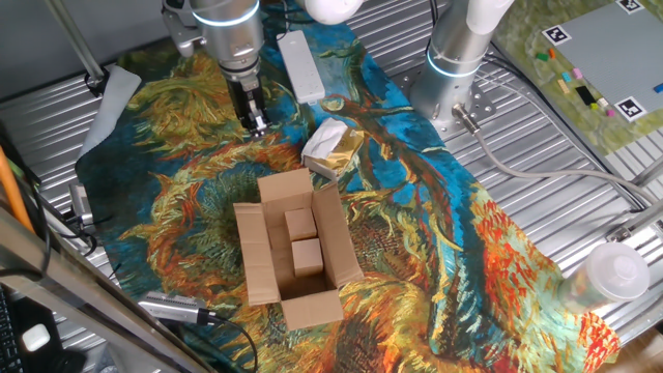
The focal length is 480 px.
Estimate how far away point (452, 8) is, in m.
0.959
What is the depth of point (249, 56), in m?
0.753
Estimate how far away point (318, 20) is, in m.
0.648
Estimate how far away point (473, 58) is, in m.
1.036
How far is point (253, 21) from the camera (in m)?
0.722
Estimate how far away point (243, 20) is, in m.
0.699
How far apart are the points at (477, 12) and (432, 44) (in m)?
0.170
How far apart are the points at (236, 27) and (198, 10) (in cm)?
5.7
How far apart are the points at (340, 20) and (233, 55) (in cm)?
18.4
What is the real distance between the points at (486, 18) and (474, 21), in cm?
2.2
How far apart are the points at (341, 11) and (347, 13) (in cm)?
1.4
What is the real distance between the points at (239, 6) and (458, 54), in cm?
53.1
